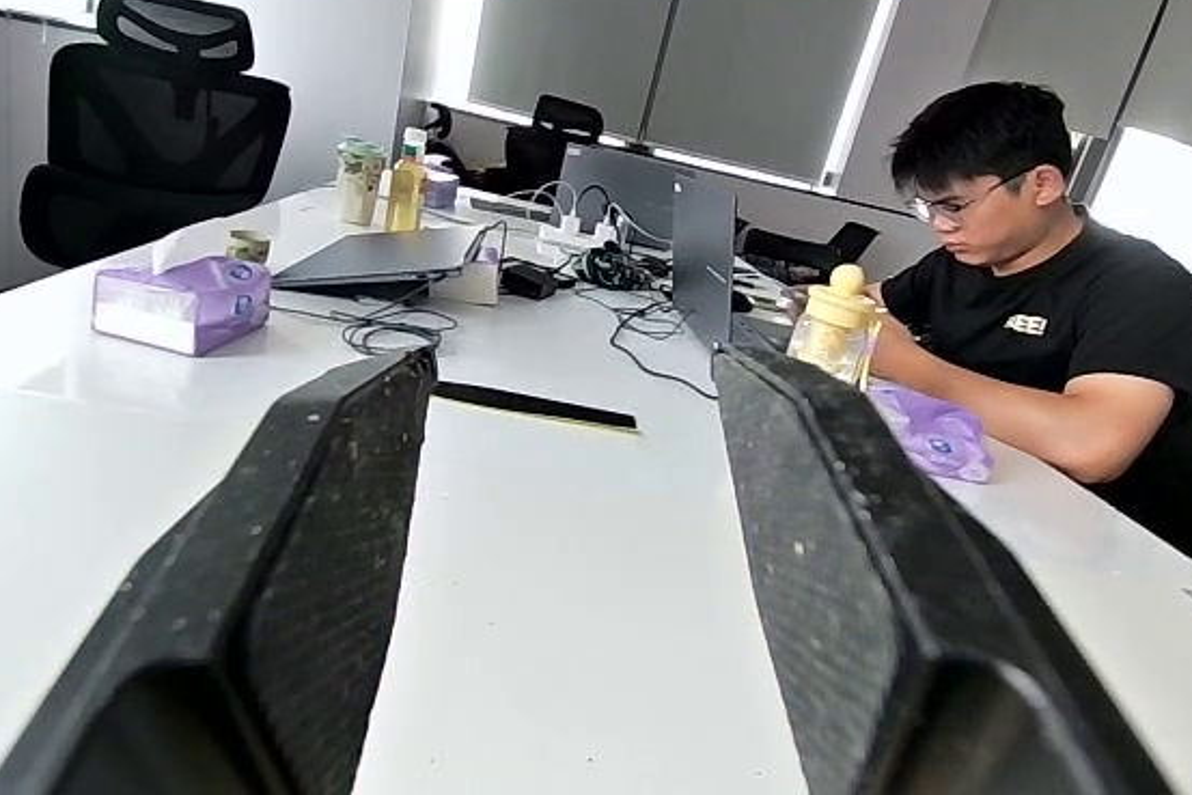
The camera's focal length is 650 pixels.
To grasp the purple box located at (192,309), the gripper must open about 7.6cm.
